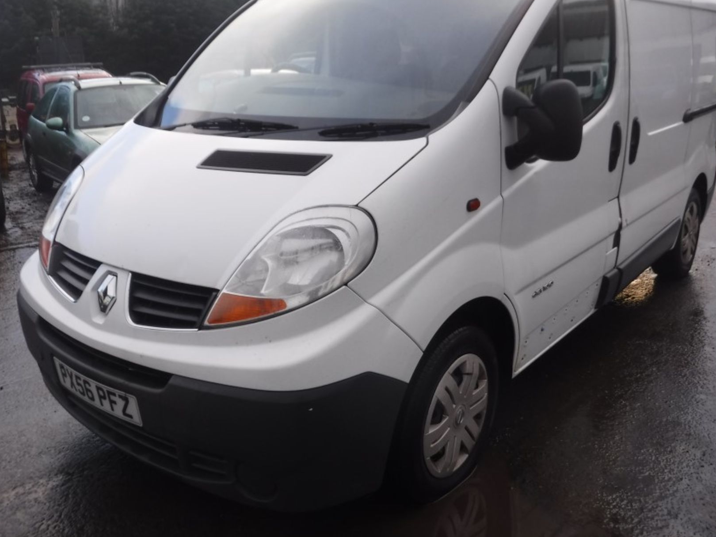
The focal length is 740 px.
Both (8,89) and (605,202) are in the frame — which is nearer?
(605,202)

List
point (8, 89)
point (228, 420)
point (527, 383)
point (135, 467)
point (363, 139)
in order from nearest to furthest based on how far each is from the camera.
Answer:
point (228, 420) → point (363, 139) → point (135, 467) → point (527, 383) → point (8, 89)

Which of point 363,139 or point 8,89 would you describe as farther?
point 8,89

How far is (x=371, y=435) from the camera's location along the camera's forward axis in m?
2.25

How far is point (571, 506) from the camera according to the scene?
273cm

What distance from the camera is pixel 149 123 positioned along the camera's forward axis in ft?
10.7

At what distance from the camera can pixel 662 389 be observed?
3.64 m

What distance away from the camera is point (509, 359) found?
9.60ft

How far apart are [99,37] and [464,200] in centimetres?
2726

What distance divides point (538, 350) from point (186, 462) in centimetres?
158

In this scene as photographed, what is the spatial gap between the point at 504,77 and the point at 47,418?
257 cm

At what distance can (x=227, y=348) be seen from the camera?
216cm

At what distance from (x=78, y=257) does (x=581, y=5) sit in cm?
232

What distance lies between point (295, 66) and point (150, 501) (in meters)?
1.87

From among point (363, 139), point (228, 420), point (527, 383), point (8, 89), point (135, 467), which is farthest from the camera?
point (8, 89)

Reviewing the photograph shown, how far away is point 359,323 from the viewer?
7.11ft

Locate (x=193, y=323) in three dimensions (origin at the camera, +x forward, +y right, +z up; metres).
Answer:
(2.22, -0.49, -0.16)

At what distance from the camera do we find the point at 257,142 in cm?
272

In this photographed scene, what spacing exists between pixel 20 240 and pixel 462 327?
5963 millimetres

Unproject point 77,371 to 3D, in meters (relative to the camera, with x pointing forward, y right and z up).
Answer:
(2.47, -0.93, -0.34)

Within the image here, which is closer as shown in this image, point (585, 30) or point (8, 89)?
point (585, 30)

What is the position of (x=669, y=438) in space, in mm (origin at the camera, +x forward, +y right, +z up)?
(3197, 1348, -736)

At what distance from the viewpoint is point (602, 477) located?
292cm
